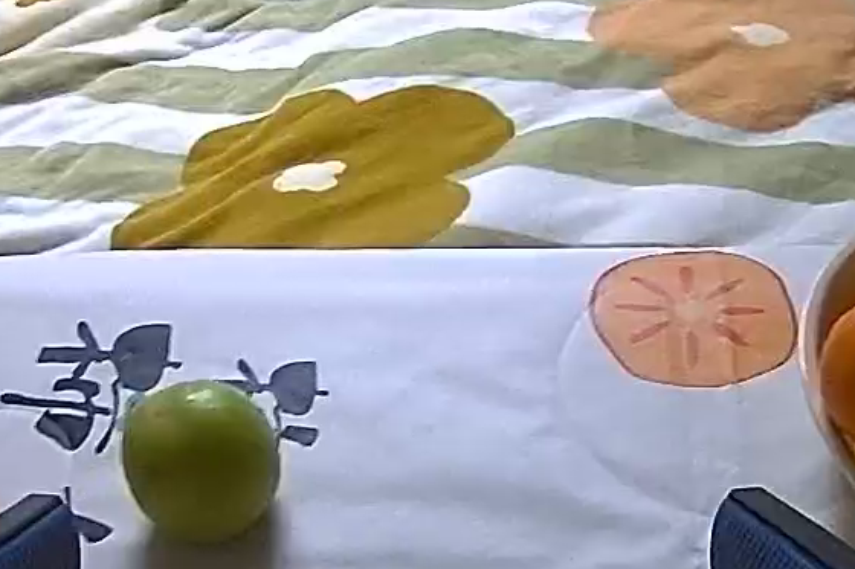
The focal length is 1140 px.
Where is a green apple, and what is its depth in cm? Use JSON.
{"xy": [202, 461], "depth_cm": 35.6}
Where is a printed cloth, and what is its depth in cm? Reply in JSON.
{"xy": [507, 491], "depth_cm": 38.0}
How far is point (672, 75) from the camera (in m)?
0.899
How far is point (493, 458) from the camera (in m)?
0.392
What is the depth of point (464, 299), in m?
0.458
